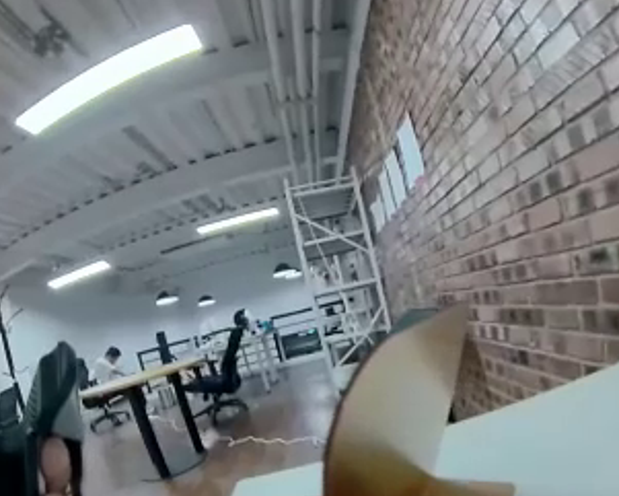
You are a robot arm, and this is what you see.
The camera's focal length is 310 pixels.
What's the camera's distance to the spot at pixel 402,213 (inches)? 67.3 inches.
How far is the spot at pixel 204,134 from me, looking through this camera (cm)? Estimated at 339.3 centimetres.
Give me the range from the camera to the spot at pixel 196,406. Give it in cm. I'd say 341.8 centimetres.
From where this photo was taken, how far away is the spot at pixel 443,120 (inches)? Around 40.9 inches.
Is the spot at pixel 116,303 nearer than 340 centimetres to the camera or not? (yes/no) no
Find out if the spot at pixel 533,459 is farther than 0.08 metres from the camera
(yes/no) yes
